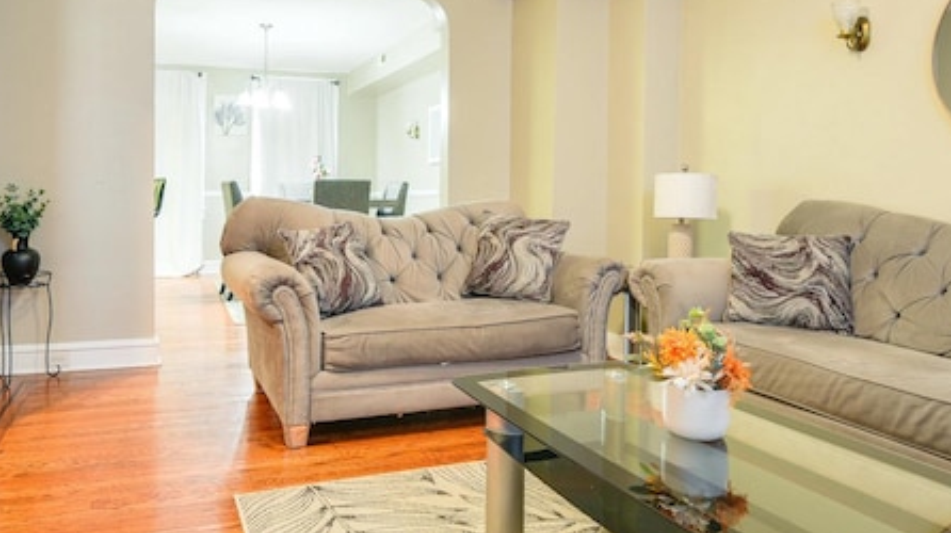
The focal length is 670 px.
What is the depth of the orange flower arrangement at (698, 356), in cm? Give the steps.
Endpoints: (689, 311), (748, 390)
Physical size ≈ 20.8 cm
Size in pixels = sqrt((748 - 689)^2 + (390 - 311)^2) = 99 px
Depth = focal length * physical size / size in pixels = 670 * 20.8 / 99 = 140.8 cm
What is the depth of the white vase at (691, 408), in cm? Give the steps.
Endpoints: (661, 410), (732, 410)
Physical size ≈ 15.2 cm
Size in pixels = 732 - 661 = 71 px
Depth = focal length * physical size / size in pixels = 670 * 15.2 / 71 = 143.4 cm
